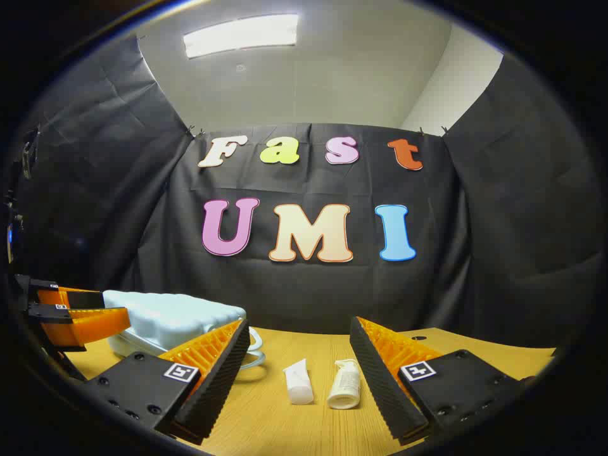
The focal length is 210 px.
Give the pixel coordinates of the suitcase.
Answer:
(169,320)

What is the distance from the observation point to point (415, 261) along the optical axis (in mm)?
784

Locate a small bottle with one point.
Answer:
[344,383]

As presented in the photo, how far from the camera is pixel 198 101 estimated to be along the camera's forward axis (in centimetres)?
192.7

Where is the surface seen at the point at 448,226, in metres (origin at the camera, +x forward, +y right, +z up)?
(0.831, 0.727, 0.015)

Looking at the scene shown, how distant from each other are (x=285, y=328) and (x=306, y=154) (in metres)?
1.021

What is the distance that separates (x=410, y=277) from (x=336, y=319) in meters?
0.373

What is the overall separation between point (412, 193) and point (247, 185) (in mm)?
870

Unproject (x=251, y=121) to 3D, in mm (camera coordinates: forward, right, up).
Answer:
(2446, -752, 1740)

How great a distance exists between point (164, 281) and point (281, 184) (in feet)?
2.623

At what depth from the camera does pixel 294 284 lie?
2.603ft

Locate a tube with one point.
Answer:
[298, 382]

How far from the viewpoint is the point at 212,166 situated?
1.098 metres

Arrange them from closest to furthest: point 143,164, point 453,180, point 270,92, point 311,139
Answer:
point 143,164 → point 453,180 → point 311,139 → point 270,92

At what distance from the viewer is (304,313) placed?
74.2 cm

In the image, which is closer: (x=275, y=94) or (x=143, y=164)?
(x=143, y=164)

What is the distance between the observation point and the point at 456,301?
2.226 ft

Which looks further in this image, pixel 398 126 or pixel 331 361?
pixel 398 126

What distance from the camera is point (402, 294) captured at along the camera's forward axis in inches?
28.82

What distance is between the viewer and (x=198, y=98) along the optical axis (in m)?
1.866
